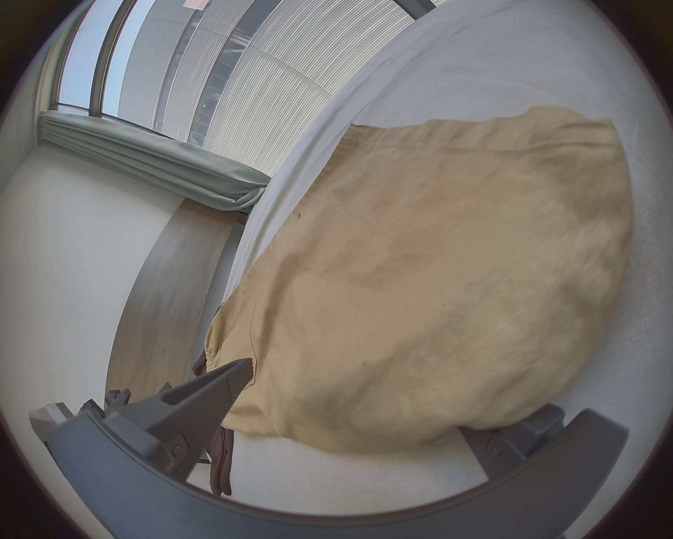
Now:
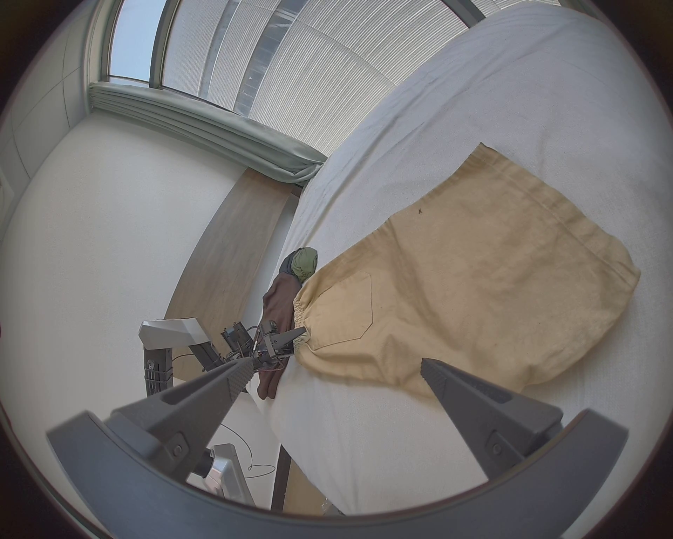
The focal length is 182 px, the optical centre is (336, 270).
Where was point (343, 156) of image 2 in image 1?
[282, 174]
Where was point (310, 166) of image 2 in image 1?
[254, 190]
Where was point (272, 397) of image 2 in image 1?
[228, 492]
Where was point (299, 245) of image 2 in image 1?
[234, 290]
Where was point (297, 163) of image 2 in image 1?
[238, 187]
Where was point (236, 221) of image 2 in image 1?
[171, 263]
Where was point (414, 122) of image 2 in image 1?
[359, 105]
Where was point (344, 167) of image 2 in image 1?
[281, 184]
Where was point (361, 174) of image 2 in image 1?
[294, 188]
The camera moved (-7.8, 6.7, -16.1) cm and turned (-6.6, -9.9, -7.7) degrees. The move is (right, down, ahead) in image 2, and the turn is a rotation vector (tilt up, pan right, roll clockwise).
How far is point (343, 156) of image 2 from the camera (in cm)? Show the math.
In image 1: (282, 174)
Lens distortion: too large to triangulate
Depth ≈ 82.6 cm
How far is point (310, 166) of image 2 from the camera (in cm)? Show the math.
In image 1: (254, 190)
Lens distortion: too large to triangulate
Depth ≈ 121.5 cm
